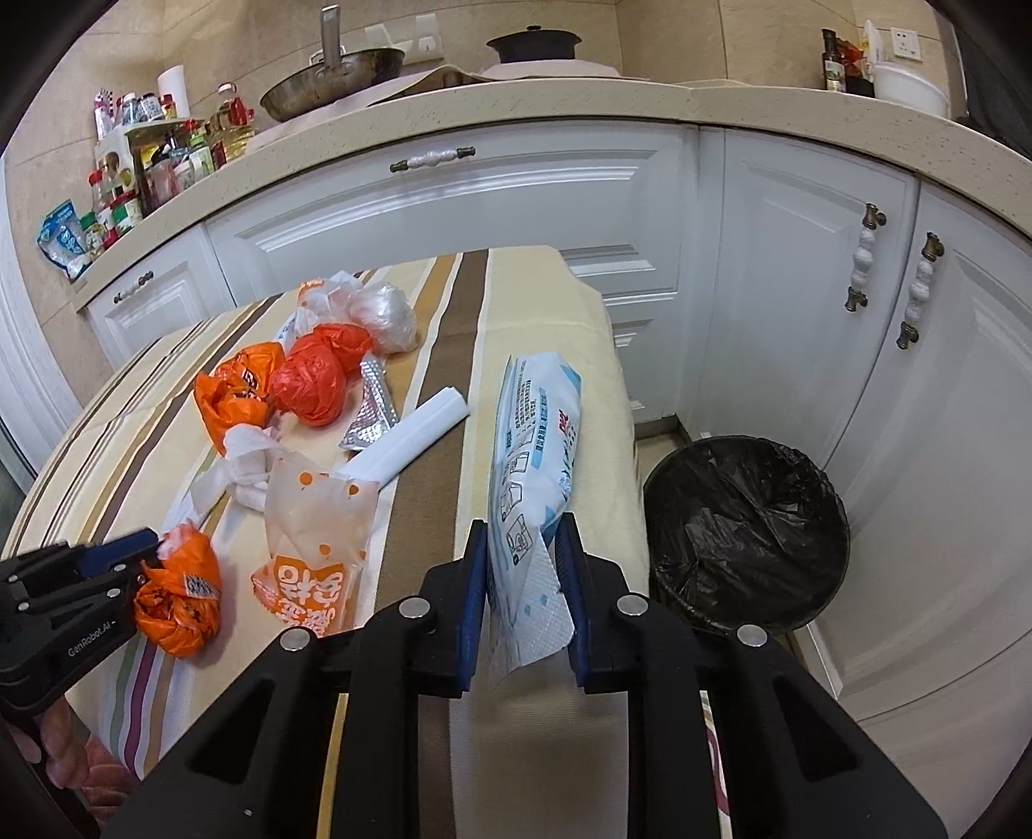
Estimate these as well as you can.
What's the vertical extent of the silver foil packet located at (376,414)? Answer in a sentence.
In this pose, the height of the silver foil packet located at (376,414) is 0.026 metres.
